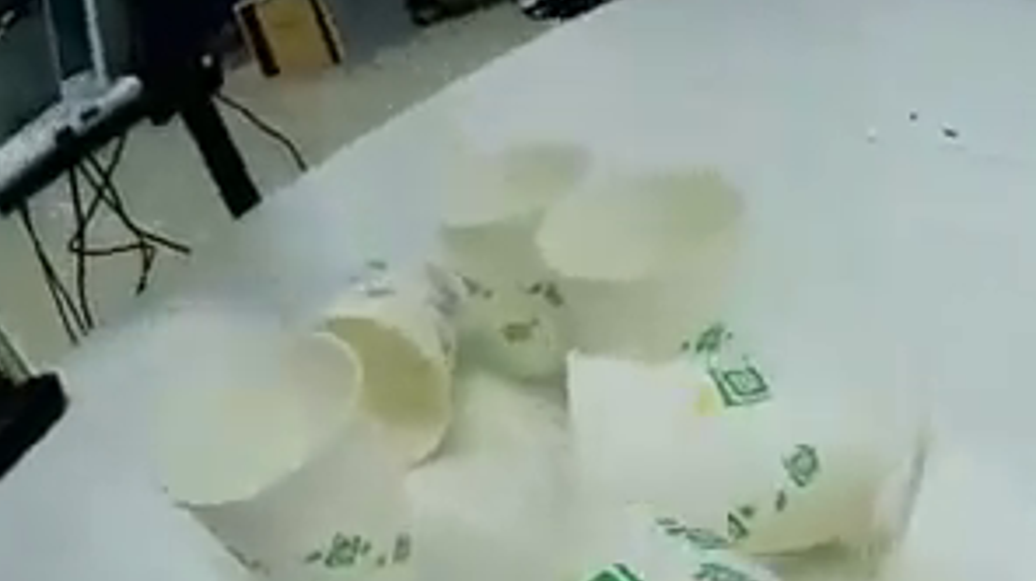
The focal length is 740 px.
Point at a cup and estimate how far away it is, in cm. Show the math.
Pixel: (638, 246)
Edge pixels: (549, 272), (734, 260)
Apparent size = sqrt((734 - 549)^2 + (272 - 260)^2) = 185 px
Physical size ≈ 5.8 cm
Distance from the camera = focal length * physical size / apparent size = 740 * 5.8 / 185 = 23.2 cm
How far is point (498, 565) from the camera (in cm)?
25.0
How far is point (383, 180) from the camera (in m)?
0.565
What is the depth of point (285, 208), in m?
0.585
